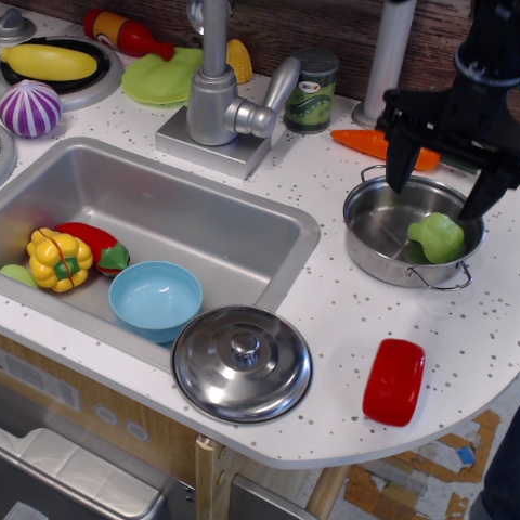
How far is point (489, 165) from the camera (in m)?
0.404
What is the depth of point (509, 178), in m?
0.392
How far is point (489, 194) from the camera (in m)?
0.408
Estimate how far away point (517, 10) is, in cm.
33.0
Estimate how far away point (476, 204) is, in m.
0.420
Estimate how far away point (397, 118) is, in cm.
42.5
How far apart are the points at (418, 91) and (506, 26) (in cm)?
8.3
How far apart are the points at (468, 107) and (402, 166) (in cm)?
6.3
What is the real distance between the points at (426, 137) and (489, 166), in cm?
4.2
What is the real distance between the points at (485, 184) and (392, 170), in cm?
6.0
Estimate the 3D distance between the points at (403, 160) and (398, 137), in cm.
1.9
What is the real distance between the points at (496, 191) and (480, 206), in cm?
1.8
